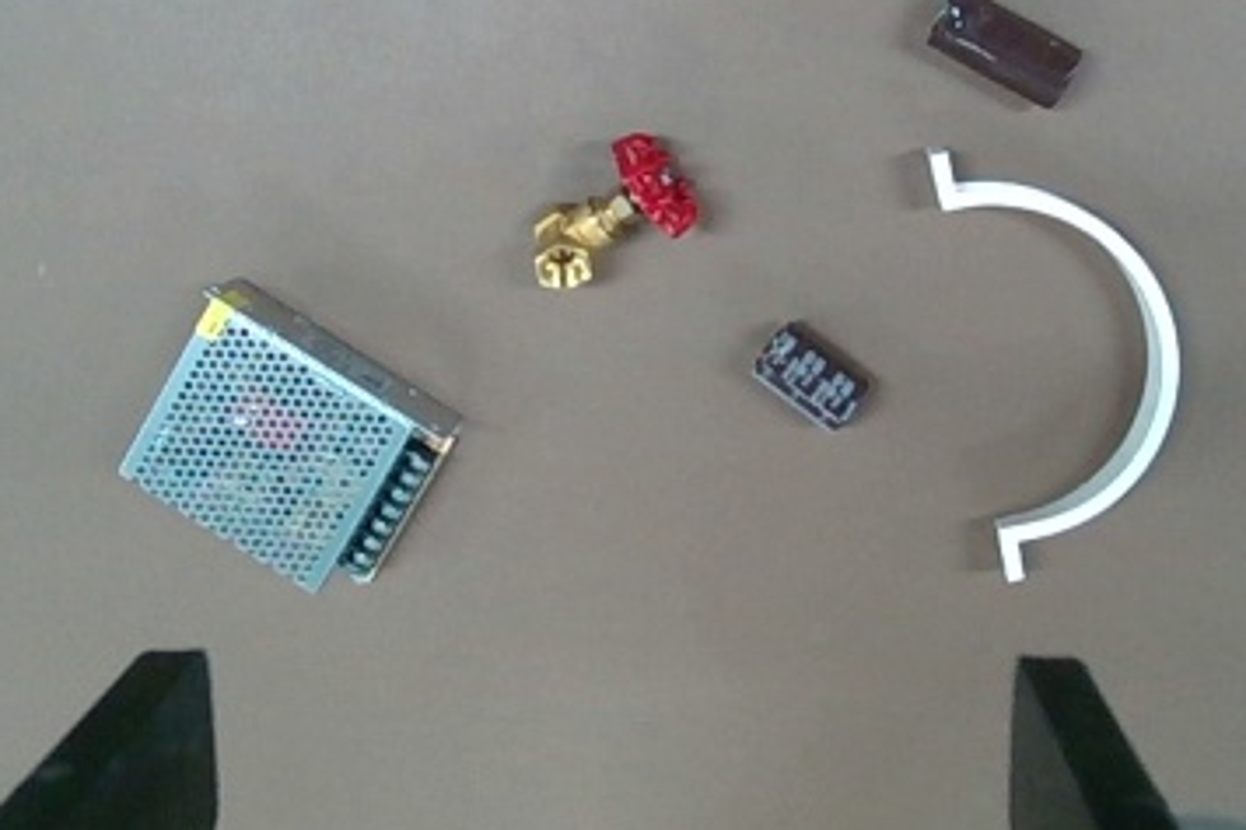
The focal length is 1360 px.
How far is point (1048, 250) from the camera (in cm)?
61.7
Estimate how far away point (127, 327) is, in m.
0.660
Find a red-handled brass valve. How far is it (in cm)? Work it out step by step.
Position in the image: (652, 187)
Endpoints: (535, 244), (679, 172)
Span in the image = √((679 − 535)² + (244 − 172)²) = 161 px
Real span ≈ 7.5 cm
Distance = focal length × real span ÷ span in the image = 1360 × 7.5 ÷ 161 = 63.4 cm
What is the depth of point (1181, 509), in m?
0.626
